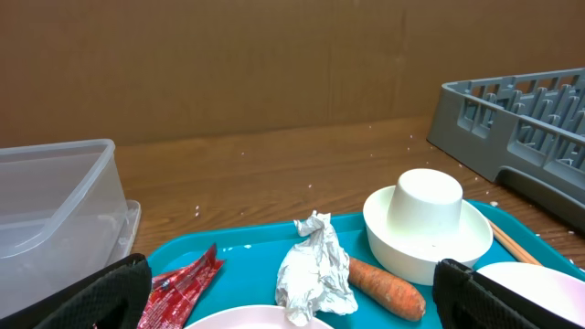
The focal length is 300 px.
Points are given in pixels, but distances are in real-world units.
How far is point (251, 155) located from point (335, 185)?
0.169 meters

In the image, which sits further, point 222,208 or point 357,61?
point 357,61

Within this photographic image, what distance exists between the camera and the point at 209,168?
493 millimetres

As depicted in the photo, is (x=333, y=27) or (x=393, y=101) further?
(x=393, y=101)

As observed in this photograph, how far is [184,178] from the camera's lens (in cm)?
47.0

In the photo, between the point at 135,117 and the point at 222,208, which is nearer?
the point at 222,208

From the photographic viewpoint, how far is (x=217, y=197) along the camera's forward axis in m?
0.423

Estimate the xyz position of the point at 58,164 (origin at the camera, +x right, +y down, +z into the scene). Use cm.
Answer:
(-28.0, 0.0, 35.1)

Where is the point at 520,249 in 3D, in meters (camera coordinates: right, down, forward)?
(0.239, 0.089, 0.309)

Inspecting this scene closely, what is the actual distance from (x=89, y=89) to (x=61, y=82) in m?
0.043

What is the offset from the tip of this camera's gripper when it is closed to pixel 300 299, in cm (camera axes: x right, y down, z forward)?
(0.6, 7.3, 14.0)

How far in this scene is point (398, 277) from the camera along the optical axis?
0.915 feet

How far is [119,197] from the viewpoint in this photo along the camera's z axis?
1.170 ft

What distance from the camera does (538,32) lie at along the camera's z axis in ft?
2.054

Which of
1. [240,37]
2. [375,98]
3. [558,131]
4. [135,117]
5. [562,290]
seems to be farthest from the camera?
[375,98]

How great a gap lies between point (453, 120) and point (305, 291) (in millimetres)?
397

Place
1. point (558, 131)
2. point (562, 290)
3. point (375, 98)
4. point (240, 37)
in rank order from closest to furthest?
1. point (562, 290)
2. point (558, 131)
3. point (240, 37)
4. point (375, 98)

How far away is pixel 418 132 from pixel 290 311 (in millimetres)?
471

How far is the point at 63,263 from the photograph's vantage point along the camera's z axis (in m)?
0.239

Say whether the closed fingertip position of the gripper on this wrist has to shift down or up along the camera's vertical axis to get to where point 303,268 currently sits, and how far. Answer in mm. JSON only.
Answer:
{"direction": "down", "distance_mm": 57}

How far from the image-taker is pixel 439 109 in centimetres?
51.7

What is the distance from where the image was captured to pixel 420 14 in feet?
1.843

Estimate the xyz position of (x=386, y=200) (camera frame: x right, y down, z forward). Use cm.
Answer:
(10.3, 3.9, 32.9)

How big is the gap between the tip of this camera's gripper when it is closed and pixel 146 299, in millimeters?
47

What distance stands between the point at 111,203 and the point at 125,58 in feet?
0.997

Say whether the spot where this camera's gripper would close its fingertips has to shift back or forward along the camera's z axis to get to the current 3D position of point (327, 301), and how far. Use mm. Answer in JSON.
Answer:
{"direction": "forward", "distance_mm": 143}

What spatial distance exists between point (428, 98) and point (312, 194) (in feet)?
1.328
